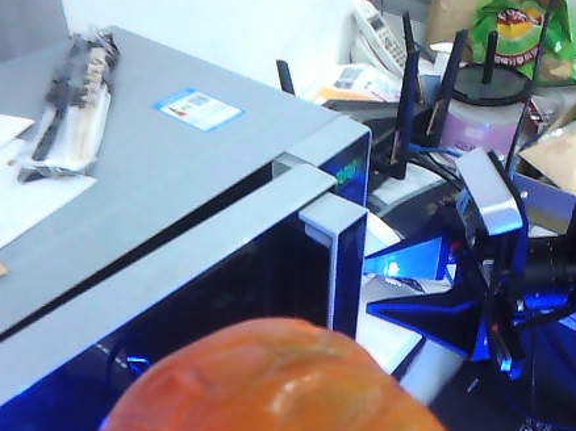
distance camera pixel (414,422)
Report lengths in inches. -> 4.0
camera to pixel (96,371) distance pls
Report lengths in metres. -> 0.330
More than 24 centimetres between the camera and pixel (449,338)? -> yes
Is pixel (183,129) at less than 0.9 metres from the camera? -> yes
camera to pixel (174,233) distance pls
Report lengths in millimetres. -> 392
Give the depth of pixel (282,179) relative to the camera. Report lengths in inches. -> 16.9
